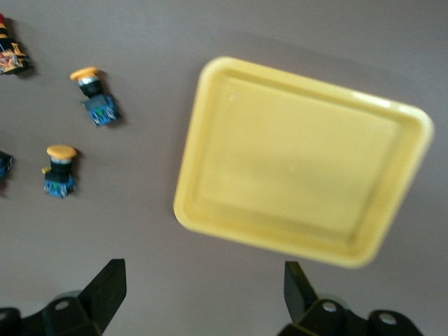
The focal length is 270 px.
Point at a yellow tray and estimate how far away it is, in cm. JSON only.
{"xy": [301, 161], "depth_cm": 42.3}
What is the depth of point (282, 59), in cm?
38.1
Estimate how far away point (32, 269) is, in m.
0.508
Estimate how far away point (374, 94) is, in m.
0.390
